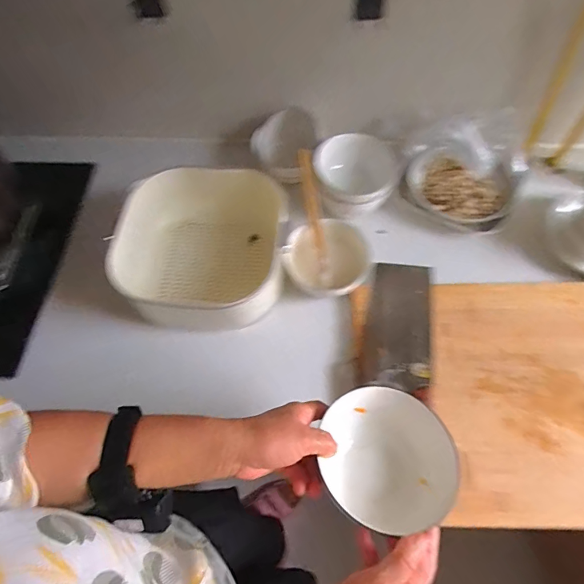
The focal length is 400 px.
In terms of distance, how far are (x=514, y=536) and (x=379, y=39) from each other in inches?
81.40

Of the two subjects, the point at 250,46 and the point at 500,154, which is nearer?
the point at 500,154

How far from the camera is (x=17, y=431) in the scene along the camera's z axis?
0.324 meters

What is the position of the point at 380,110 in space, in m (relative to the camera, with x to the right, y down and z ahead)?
(0.174, -0.357, 0.789)

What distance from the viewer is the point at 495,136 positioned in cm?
75.1

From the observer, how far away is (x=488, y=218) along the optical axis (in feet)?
2.239

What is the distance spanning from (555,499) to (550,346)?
20.5 centimetres

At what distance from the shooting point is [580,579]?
158.8 cm

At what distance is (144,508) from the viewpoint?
0.369m

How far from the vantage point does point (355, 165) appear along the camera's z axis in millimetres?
743

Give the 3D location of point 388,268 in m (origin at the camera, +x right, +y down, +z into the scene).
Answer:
(0.161, -0.040, 0.672)

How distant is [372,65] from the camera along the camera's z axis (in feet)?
2.399

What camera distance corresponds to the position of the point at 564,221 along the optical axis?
649 millimetres

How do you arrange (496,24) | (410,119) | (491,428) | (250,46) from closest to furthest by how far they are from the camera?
1. (491,428)
2. (496,24)
3. (410,119)
4. (250,46)

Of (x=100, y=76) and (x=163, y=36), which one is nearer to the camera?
(x=163, y=36)

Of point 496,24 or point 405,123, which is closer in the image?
point 496,24

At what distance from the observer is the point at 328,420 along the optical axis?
42.1 centimetres

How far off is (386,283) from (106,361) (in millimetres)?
456

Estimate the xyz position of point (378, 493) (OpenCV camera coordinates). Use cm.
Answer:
(9.4, 21.9, 43.8)

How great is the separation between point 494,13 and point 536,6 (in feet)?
0.189

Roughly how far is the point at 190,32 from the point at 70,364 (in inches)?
31.15

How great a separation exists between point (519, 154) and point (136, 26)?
0.757 m

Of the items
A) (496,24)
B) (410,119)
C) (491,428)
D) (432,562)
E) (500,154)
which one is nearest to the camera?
(432,562)
